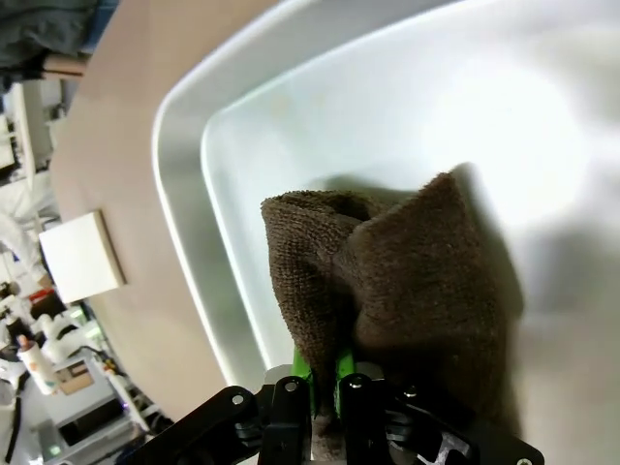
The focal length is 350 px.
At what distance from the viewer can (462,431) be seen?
0.076 m

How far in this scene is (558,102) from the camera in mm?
76

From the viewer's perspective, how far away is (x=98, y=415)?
429.3 centimetres

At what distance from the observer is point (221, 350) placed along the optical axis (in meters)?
0.215

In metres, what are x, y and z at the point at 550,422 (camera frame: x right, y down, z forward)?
(0.096, 0.073, 0.103)

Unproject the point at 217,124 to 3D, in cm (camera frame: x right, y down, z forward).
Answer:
(-4.9, -6.1, 17.7)

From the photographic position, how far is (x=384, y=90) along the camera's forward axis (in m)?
0.113

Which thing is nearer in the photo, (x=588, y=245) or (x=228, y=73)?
(x=588, y=245)

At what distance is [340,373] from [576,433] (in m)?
0.102

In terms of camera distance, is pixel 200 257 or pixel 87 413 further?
pixel 87 413

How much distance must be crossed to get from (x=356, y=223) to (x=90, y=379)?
3336 mm

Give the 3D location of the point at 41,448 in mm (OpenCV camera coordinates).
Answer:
(-3975, 3081, 3412)

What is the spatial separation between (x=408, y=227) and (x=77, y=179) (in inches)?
21.81

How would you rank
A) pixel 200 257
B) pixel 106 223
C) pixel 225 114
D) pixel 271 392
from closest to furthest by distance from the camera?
pixel 271 392, pixel 225 114, pixel 200 257, pixel 106 223

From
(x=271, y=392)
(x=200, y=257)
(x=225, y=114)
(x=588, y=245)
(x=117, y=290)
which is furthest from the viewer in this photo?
(x=117, y=290)

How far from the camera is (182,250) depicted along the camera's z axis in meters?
0.201

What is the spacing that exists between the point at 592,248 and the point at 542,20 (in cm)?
6.8

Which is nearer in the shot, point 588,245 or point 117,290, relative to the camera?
point 588,245

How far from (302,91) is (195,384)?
1.191 ft

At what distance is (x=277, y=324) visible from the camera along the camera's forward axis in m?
0.206

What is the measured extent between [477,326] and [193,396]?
406 millimetres

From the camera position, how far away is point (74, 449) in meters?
3.580

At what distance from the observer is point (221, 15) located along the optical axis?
0.500 ft
